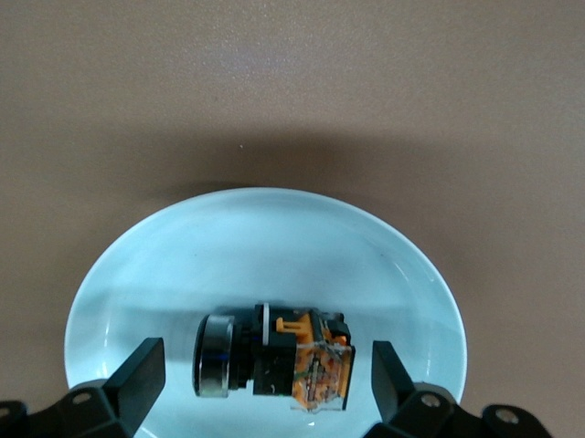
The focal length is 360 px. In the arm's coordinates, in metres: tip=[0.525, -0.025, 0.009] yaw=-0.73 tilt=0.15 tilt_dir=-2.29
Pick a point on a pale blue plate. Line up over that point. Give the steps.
Pale blue plate: at (216, 251)
Where the gripper would land: (271, 348)
Offset right in the image ≈ -0.024 m
Offset up in the image ≈ 0.045 m
Image right, in the arm's axes = (cos(yaw), sin(yaw)) = (cos(-0.73), sin(-0.73)) = (0.745, -0.667)
Image up, in the arm's axes = (-sin(yaw), cos(yaw)) = (0.667, 0.745)
Move = offset right · image right + offset up · image up = -0.024 · (0.745, -0.667) + 0.045 · (0.667, 0.745) = (0.012, 0.050) m
Target = tip + move = (0.525, -0.025) + (0.012, 0.050) = (0.537, 0.025) m
Length of the move = √(0.012² + 0.050²) = 0.051 m
Lined up already (within 0.02 m)? 0.051 ≥ 0.02, so no
